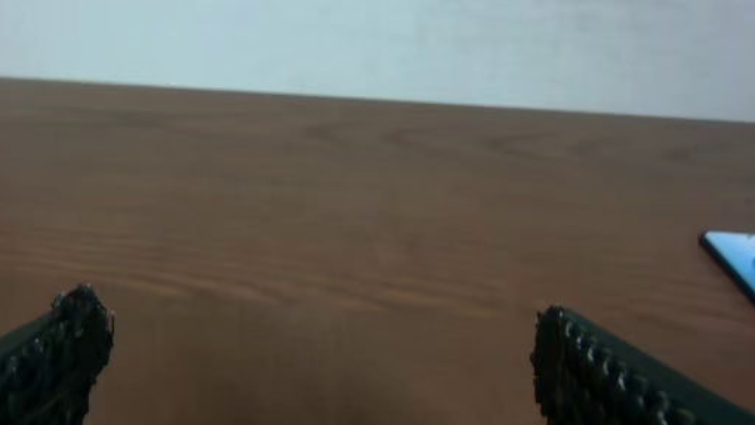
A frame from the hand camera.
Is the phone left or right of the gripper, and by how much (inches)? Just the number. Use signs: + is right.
+13.3
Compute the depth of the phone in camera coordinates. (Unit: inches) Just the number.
14.6
